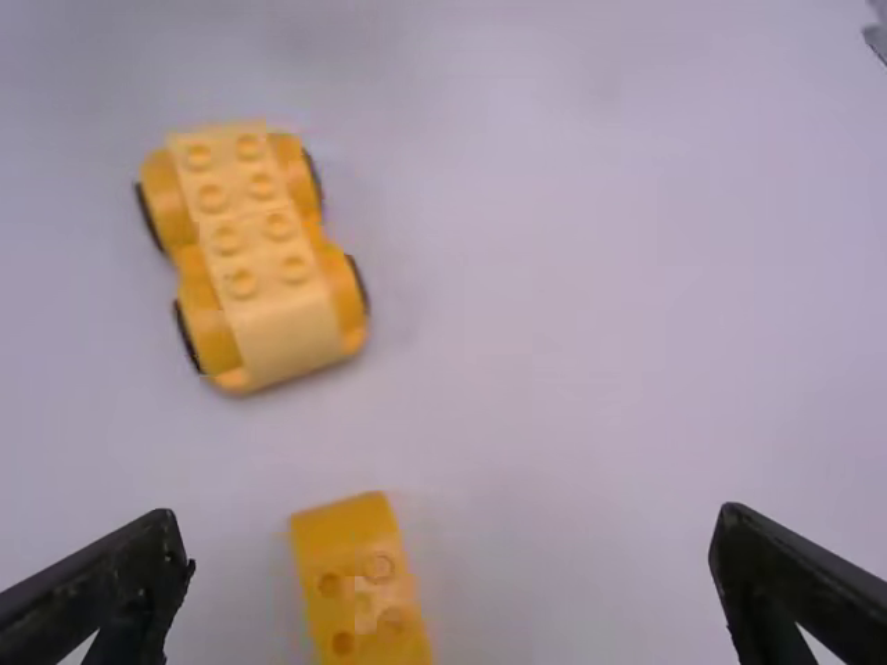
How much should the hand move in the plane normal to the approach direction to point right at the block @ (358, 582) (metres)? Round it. left: 0.03, then down: 0.06
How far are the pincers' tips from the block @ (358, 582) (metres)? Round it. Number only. 0.07
